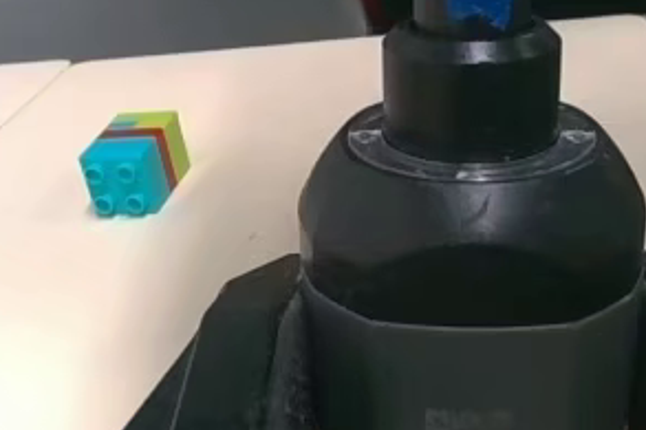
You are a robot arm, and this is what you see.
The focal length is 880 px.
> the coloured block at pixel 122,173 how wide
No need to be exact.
4 cm
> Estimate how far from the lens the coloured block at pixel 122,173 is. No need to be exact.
40 cm
